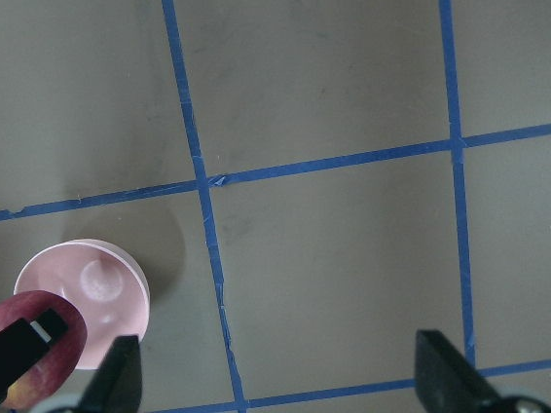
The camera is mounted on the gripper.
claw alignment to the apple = 14 centimeters left, then 8 centimeters down
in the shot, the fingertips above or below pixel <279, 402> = above
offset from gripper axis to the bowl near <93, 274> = 16 centimeters left, then 6 centimeters down
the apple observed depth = 30 centimeters
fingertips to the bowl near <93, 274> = 32 centimeters
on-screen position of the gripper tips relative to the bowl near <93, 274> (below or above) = below
